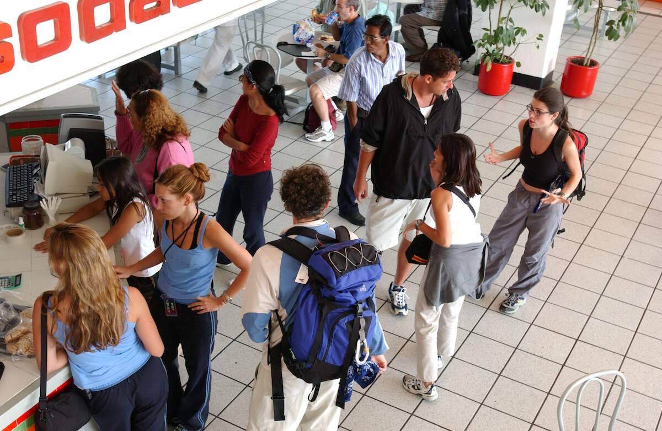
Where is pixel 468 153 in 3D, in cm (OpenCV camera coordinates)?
(69, -31, 326)

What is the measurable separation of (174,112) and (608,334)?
10.3 feet

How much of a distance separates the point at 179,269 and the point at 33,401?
0.80 m

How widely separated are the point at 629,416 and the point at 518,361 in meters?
0.69

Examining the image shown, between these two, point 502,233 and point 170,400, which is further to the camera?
point 502,233

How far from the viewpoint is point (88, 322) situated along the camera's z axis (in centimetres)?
238

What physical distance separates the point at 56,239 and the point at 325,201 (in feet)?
3.38

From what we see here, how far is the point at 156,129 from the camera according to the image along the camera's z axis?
359cm

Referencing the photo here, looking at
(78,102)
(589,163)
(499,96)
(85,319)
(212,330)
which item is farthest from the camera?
(499,96)

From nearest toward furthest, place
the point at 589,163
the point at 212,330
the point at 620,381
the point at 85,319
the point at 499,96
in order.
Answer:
the point at 85,319, the point at 212,330, the point at 620,381, the point at 589,163, the point at 499,96

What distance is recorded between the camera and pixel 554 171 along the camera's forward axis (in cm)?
402

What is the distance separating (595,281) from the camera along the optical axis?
191 inches

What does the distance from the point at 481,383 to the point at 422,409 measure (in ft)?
1.47

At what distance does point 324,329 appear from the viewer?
2.57 meters

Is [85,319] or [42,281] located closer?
[85,319]

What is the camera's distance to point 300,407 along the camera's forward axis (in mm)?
2836

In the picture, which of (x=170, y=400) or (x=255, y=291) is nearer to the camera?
(x=255, y=291)

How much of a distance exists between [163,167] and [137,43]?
101 centimetres

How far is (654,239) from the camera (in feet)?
17.7

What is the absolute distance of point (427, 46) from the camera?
8.78 m

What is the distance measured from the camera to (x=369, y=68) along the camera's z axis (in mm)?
4859

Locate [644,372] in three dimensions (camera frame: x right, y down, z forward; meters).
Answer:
(1.95, 0.98, 4.07)

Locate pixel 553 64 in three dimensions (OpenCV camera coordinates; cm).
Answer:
(280, -190, 824)
